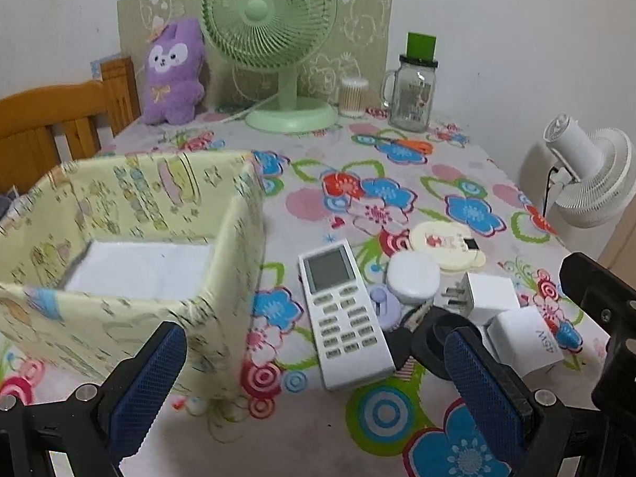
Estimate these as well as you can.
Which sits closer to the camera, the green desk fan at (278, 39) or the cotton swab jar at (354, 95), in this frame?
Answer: green desk fan
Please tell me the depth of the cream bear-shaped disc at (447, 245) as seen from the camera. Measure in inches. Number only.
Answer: 11.6
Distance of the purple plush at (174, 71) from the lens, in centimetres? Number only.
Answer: 51.4
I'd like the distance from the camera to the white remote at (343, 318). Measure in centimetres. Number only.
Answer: 20.9
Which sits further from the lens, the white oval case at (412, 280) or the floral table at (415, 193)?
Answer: floral table
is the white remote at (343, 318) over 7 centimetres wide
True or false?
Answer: False.
